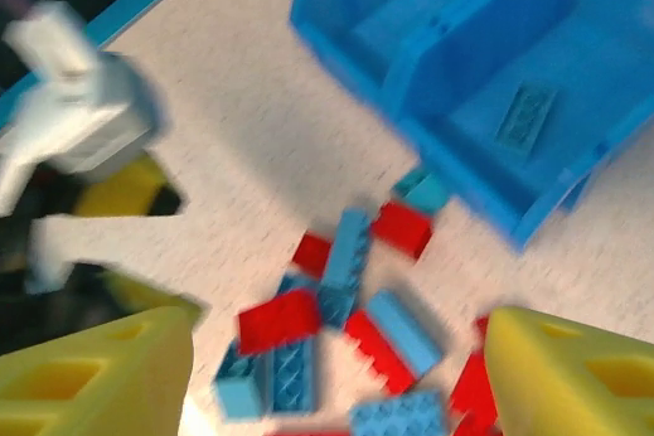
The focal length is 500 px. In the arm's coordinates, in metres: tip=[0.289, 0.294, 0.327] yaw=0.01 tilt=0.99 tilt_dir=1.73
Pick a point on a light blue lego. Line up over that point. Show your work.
Light blue lego: pixel (395, 321)
Where the gripper would land: (432, 397)
Offset right in the picture ≈ -0.021 m
Offset up in the picture ≈ 0.050 m
Picture right, in the arm's axes = (cos(yaw), sin(yaw)) = (cos(0.01), sin(0.01)) = (1.000, 0.010)
Picture up, in the arm's axes = (-sin(yaw), cos(yaw)) = (-0.010, 1.000)
Move = offset right × picture right + offset up × picture up = -0.021 × (1.000, 0.010) + 0.050 × (-0.010, 1.000) = (-0.022, 0.050) m
New position = tip + move = (0.289, 0.294) + (-0.022, 0.050) = (0.267, 0.344) m
Distance to move = √((-0.022)² + 0.050²) = 0.055 m
Lined up before the move (within 0.02 m)? 0.055 ≥ 0.02, so no
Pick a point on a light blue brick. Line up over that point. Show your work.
Light blue brick: pixel (241, 382)
Where the gripper would land: (432, 397)
Offset right in the picture ≈ -0.138 m
Offset up in the picture ≈ 0.011 m
Picture right, in the arm's axes = (cos(yaw), sin(yaw)) = (cos(0.01), sin(0.01)) = (1.000, 0.010)
Picture up, in the arm's axes = (-sin(yaw), cos(yaw)) = (-0.010, 1.000)
Move = offset right × picture right + offset up × picture up = -0.138 × (1.000, 0.010) + 0.011 × (-0.010, 1.000) = (-0.138, 0.010) m
New position = tip + move = (0.289, 0.294) + (-0.138, 0.010) = (0.151, 0.304) m
Distance to move = √((-0.138)² + 0.010²) = 0.138 m
Lined up before the move (within 0.02 m)? 0.138 ≥ 0.02, so no
